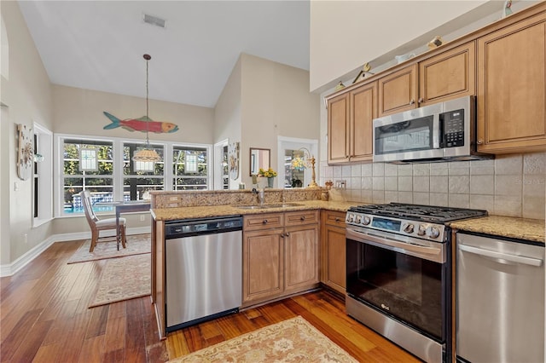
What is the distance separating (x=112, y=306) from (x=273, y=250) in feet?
5.53

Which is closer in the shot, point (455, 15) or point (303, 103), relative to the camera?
point (455, 15)

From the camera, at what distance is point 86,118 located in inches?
212

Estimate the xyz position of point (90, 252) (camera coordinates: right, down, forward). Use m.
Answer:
(-3.08, 1.20, 4.31)

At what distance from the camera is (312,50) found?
144 inches

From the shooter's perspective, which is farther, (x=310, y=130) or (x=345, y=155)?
(x=310, y=130)

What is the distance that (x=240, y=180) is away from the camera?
530 cm

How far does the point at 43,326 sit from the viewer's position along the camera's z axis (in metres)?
2.15

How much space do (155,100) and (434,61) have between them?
5727 millimetres

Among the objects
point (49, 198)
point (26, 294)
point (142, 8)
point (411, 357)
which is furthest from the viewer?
point (49, 198)

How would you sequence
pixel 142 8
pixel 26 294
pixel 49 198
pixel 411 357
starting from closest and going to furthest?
pixel 411 357 < pixel 26 294 < pixel 142 8 < pixel 49 198

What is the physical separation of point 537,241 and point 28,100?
6.02 metres

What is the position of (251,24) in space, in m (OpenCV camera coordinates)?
(-0.38, -2.76, 4.49)

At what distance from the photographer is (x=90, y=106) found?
5.42m

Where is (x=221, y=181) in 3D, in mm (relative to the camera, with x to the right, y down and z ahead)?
(-1349, 11, 6680)

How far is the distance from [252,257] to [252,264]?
6 cm

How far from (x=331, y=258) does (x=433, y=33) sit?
231 cm

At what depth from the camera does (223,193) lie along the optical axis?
2.86 m

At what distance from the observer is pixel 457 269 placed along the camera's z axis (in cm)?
161

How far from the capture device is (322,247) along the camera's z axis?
9.06ft

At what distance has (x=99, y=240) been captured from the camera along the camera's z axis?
4617 mm

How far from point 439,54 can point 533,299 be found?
1771 millimetres

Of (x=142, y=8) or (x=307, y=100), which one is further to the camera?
(x=307, y=100)
